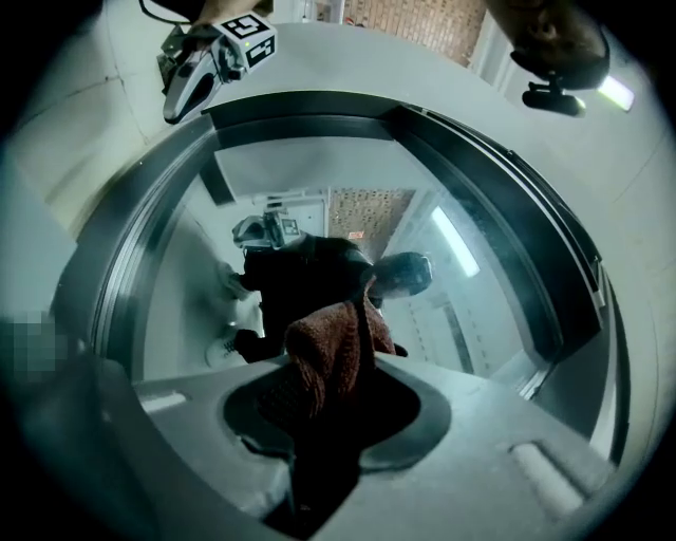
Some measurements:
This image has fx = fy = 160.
nearest to cam (the spot at (283,176)|the spot at (437,247)) - the spot at (283,176)
depth of the spot at (229,147) - 48.8 cm
the spot at (339,122) depth from viewpoint - 50.5 cm
the spot at (388,207) camera depth - 280.4 cm
